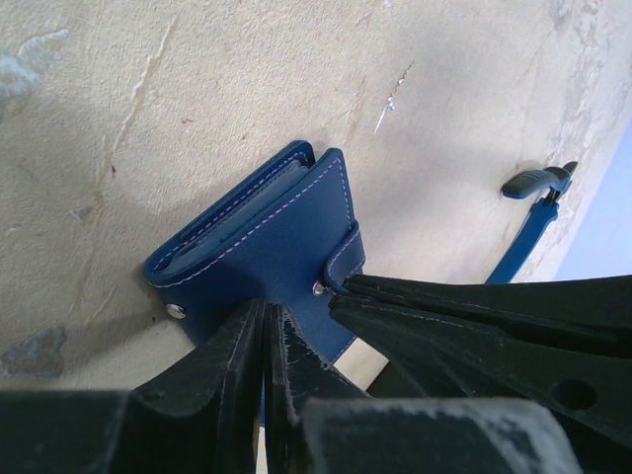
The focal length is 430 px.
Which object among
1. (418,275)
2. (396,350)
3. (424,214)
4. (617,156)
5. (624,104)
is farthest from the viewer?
(617,156)

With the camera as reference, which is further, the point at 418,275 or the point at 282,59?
the point at 418,275

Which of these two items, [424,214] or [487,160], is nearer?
[424,214]

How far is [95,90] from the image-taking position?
96 millimetres

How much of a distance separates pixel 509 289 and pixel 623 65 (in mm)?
474

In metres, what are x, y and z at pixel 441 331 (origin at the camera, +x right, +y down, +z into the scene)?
(0.040, 0.030, 0.138)

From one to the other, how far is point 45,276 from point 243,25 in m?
0.086

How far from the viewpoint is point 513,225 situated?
409 mm

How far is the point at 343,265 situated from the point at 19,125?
0.121 meters

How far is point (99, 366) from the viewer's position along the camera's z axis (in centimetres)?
12.7

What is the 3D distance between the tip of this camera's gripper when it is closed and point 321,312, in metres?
0.040

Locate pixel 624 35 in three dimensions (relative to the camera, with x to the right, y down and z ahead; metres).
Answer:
(0.296, -0.194, 0.429)

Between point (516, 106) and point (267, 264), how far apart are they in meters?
0.236

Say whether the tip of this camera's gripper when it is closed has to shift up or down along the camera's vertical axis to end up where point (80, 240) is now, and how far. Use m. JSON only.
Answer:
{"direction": "up", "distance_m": 0.024}

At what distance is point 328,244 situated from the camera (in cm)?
16.5

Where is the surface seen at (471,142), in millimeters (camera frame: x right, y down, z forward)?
(94, -57, 265)

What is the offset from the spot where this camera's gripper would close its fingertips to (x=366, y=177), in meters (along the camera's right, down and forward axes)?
(0.041, -0.052, 0.048)

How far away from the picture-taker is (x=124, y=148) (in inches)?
4.20

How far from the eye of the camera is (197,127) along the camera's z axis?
12.0 cm

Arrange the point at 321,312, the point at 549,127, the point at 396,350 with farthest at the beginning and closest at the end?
1. the point at 549,127
2. the point at 321,312
3. the point at 396,350

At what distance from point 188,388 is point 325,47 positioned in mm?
119

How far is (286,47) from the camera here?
0.436 feet

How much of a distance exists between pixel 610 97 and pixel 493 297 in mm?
482

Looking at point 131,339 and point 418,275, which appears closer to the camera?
point 131,339

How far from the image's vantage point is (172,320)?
0.465ft

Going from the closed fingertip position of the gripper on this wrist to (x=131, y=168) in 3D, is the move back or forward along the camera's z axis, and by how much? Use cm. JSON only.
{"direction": "back", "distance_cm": 3.7}

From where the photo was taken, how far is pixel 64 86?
0.298 ft
